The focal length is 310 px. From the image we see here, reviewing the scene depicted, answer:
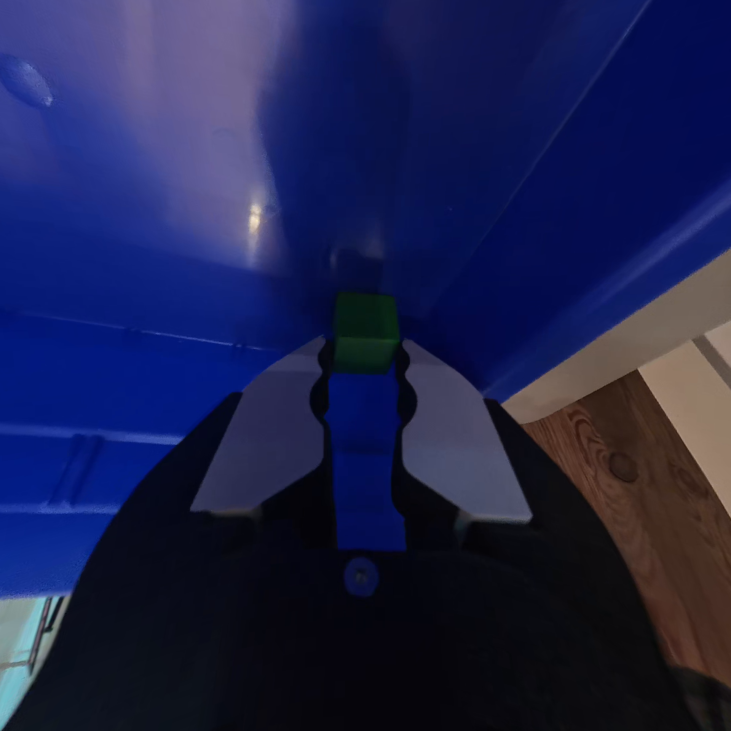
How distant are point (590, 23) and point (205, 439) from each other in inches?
5.13

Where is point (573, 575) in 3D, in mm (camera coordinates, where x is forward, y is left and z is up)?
(54, -37, -37)

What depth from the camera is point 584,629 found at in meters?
0.04

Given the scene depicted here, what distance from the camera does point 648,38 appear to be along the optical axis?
0.07 m

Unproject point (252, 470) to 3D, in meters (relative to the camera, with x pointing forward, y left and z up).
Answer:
(0.070, 0.026, -0.024)

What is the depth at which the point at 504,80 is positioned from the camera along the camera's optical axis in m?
0.07

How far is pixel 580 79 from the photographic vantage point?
0.248ft

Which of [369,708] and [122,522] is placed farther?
[122,522]

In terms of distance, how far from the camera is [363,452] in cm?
15.1

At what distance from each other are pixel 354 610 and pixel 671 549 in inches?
15.41

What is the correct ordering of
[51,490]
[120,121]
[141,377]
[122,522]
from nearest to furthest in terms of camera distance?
[122,522]
[120,121]
[51,490]
[141,377]

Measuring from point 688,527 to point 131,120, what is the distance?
1.619 feet

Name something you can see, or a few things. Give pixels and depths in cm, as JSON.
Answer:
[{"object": "blue box", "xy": [158, 178], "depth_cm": 9.1}, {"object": "green cube", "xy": [364, 336], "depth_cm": 11.9}]

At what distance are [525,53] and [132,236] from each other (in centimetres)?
12.5

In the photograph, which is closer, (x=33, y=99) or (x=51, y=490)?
(x=33, y=99)

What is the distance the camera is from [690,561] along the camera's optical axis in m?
0.28

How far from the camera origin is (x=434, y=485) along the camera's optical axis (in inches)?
2.67

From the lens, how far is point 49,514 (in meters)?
0.11
